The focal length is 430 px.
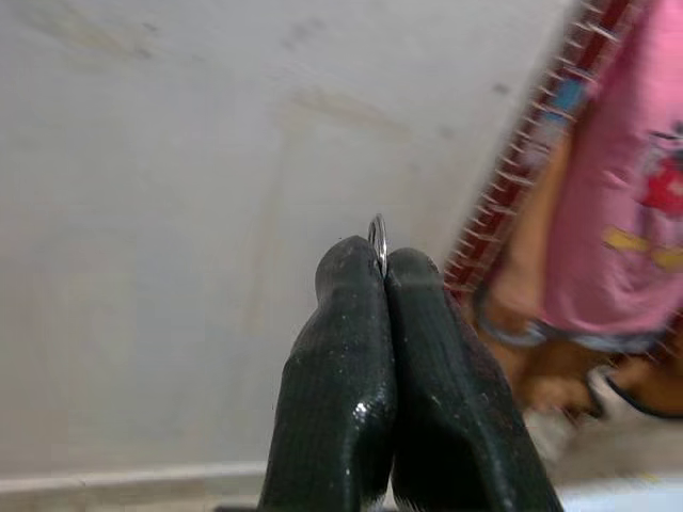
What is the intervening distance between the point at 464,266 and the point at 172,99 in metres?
0.46

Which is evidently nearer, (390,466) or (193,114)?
(390,466)

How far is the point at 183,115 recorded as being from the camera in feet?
1.46

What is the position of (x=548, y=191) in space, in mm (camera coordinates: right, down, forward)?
(287, -81, 599)

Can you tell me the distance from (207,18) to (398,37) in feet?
0.62

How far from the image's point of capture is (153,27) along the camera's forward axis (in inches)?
15.54

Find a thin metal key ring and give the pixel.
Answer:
[376,234]

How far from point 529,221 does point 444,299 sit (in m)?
0.60

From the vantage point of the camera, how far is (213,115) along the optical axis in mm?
451

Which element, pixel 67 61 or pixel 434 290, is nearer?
pixel 434 290

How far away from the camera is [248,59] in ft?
1.41

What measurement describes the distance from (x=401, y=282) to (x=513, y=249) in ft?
2.01

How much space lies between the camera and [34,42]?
380mm

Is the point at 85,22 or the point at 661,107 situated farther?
the point at 661,107

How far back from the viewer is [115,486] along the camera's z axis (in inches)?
30.83

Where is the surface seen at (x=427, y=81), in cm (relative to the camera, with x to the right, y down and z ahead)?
(9.7, -18.8, 48.4)

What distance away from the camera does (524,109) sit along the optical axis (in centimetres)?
53.3

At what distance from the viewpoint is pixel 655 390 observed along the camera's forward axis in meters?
0.76
